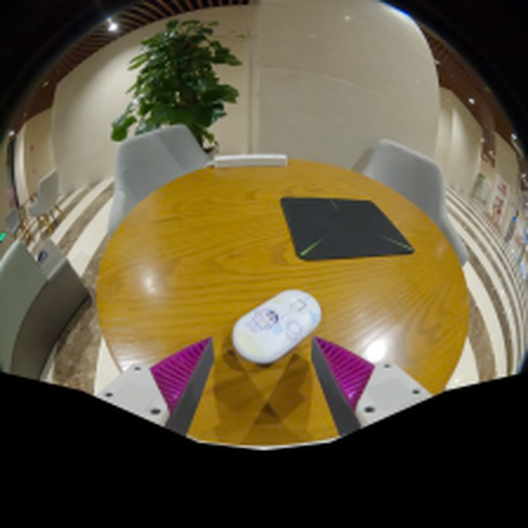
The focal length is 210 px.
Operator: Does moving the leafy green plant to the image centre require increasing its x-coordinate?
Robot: yes
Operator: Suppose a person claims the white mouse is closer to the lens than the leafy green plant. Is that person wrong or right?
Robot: right
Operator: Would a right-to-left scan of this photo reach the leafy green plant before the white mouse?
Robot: no
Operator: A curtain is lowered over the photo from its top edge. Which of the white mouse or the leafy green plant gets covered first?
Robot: the leafy green plant
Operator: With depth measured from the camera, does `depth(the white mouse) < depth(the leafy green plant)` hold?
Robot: yes
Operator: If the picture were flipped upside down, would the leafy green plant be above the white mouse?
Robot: no
